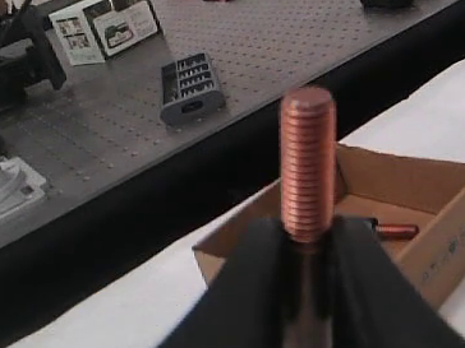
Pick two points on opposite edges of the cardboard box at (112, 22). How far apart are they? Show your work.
True size ~ 16.8 cm
Endpoints: (61, 44), (152, 6)
Size in the image = sqrt((152 - 61)**2 + (44 - 6)**2) = 99 px
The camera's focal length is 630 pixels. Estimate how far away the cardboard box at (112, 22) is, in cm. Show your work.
Depth = focal length * true size / size in the image = 630 * 16.8 / 99 = 106.9 cm
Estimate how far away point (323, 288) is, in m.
0.110
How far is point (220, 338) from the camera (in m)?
0.077
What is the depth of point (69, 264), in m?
0.550
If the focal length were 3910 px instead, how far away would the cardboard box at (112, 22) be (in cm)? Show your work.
Depth = focal length * true size / size in the image = 3910 * 16.8 / 99 = 663.5 cm
